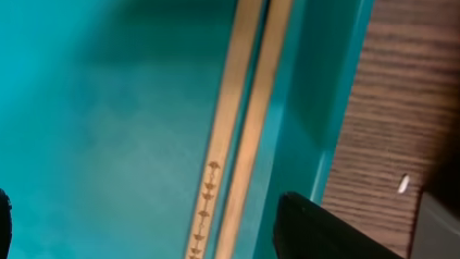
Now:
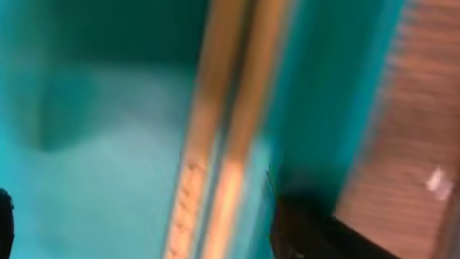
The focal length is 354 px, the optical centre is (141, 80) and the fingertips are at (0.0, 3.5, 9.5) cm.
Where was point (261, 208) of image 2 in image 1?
[267, 199]
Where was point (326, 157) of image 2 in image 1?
[313, 156]
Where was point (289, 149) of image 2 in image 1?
[288, 149]
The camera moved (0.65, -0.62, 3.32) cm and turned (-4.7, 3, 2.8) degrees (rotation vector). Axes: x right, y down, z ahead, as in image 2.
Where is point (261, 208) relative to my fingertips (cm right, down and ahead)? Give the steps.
In image 1: (267, 199)
Lens distortion: small
Without the rotation = (267, 199) rotated by (4.7, -3, -2.8) degrees = (249, 160)
Shift in y = 160 − 208 = -48 px
Pixels from centre = 160 − 80 = 80 px
Depth = (focal length × move down − pixels from centre × move ahead) ÷ shift = (354 × (-0.62) − 80 × 3.32) ÷ (-48) = (-219.48 − 265.6) ÷ (-48) = -485.08 ÷ (-48) = 10.1 cm
Right of the camera = (x − centre x) × depth ÷ focal length = (261 − 141) × 10.1 ÷ 354 = 3.4 cm
Down from the camera = (y − centre y) × depth ÷ focal length = (208 − 80) × 10.1 ÷ 354 = 3.7 cm
Offset = (right, down, depth) − fingertips = (3.4, 3.7, 10.1) − (0.0, 3.5, 9.5) = (3.4, 0.2, 0.6) cm
Between the fingers? maybe
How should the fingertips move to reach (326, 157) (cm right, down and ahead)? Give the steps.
In image 1: (313, 156)
Lens distortion: small
Without the rotation = (313, 156) rotated by (4.7, -3, -2.8) degrees = (291, 117)
Shift in y = 117 − 157 = -40 px
Pixels from centre = 117 − 80 = 37 px
Depth = (focal length × move down − pixels from centre × move ahead) ÷ shift = (354 × (-0.62) − 37 × 3.32) ÷ (-40) = (-219.48 − 122.84) ÷ (-40) = -342.32 ÷ (-40) = 8.6 cm
Right of the camera = (x − centre x) × depth ÷ focal length = (326 − 141) × 8.6 ÷ 354 = 4.5 cm
Down from the camera = (y − centre y) × depth ÷ focal length = (157 − 80) × 8.6 ÷ 354 = 1.9 cm
Offset = (right, down, depth) − fingertips = (4.5, 1.9, 8.6) − (0.0, 3.5, 9.5) = (4.5, -1.6, -0.9) cm
Between the fingers? no
